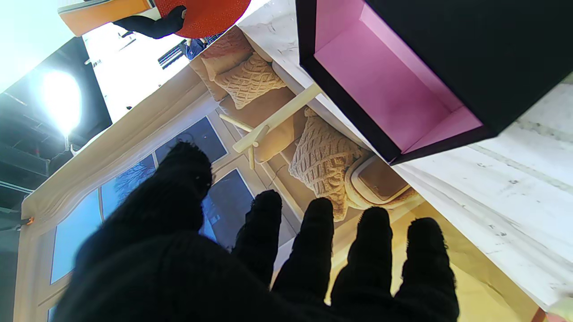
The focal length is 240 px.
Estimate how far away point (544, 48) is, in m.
0.092
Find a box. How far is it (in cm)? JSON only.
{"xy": [432, 69], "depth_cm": 9.8}
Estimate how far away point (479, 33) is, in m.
0.095
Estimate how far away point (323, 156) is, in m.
0.600
